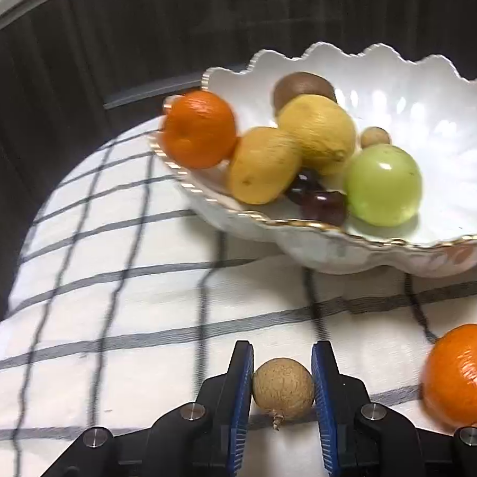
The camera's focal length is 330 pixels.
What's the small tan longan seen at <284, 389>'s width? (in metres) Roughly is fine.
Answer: 0.02
